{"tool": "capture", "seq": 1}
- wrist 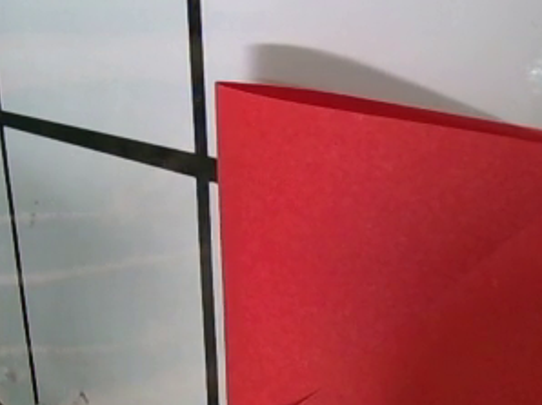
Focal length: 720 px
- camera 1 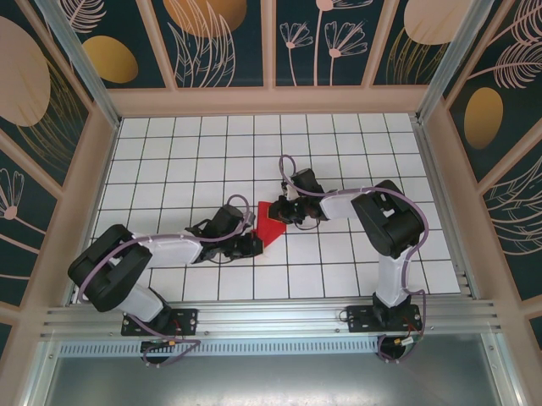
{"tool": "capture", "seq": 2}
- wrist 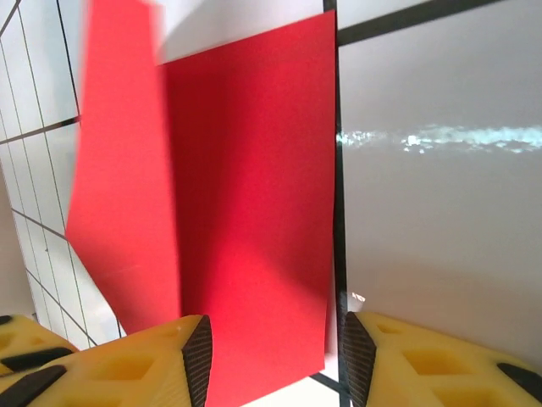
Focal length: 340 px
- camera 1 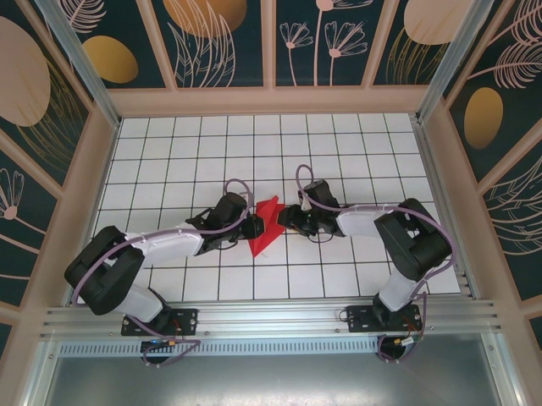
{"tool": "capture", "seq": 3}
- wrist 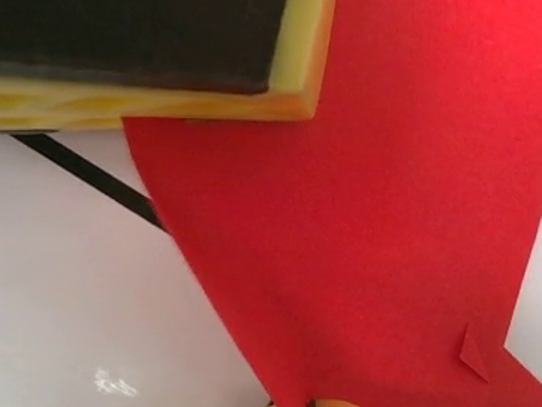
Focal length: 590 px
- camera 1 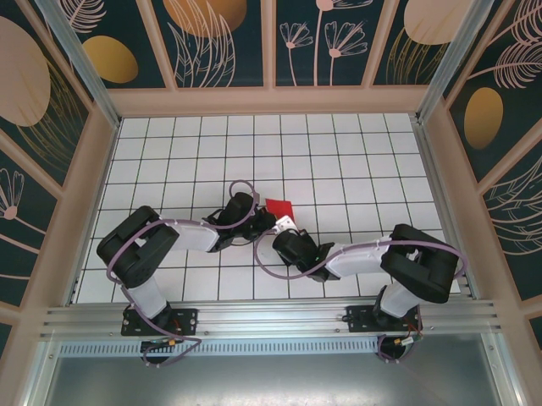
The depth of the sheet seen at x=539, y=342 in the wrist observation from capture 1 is 0.07 m.
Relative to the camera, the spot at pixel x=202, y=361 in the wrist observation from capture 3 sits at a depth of 0.11 m.
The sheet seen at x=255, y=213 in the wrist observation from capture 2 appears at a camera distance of 0.11 m.
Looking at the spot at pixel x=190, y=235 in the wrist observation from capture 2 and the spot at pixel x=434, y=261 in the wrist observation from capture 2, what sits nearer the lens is the spot at pixel x=434, y=261 in the wrist observation from capture 2.
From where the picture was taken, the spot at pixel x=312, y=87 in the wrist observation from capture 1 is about 0.10 m away.
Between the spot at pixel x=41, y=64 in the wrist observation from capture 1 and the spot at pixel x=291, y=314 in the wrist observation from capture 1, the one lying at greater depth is the spot at pixel x=41, y=64 in the wrist observation from capture 1.
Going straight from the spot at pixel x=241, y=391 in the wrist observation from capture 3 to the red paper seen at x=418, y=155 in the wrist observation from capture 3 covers 0.06 m.
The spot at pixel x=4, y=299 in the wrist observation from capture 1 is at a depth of 0.22 m.
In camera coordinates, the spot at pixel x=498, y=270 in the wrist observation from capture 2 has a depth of 0.07 m.
